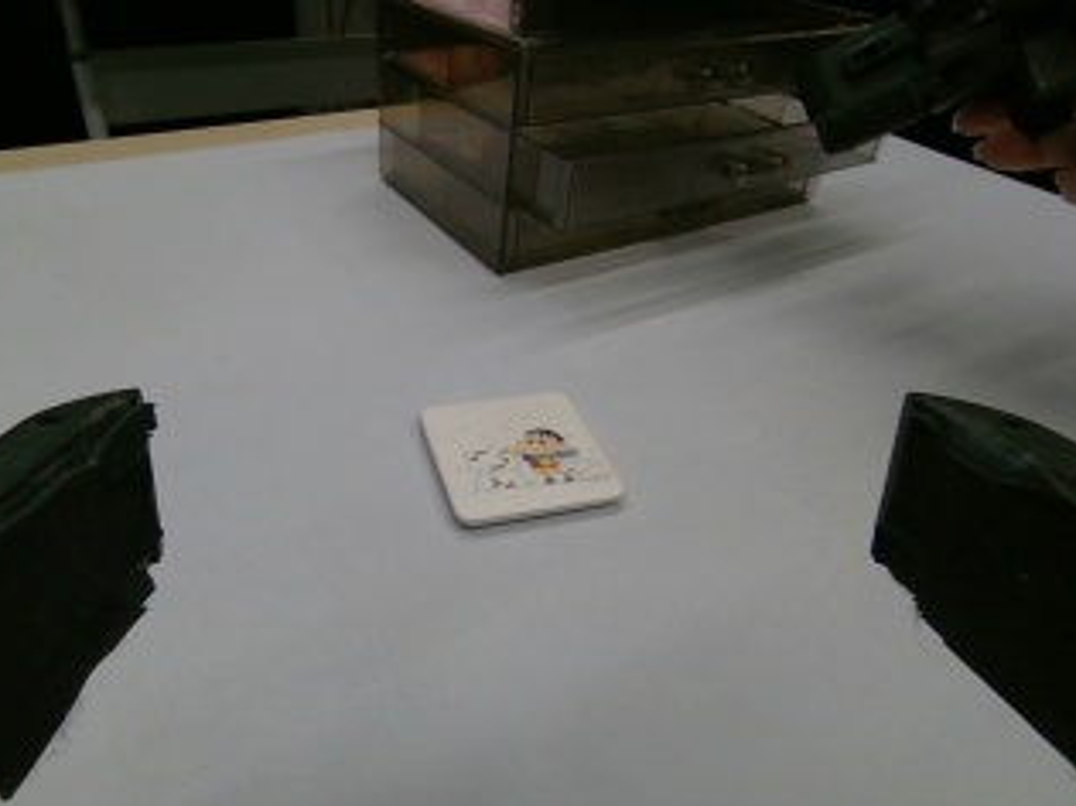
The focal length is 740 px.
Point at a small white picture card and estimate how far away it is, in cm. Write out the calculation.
Location: (520, 459)
Opposite edges: (440, 469), (595, 443)
Apparent size = √((595 − 440)² + (469 − 443)²) = 157 px
Real size ≈ 5.6 cm
Depth = focal length × real size / apparent size = 740 × 5.6 / 157 = 26.4 cm
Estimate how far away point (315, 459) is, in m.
0.253
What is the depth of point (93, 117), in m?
1.460
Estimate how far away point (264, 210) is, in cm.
40.1
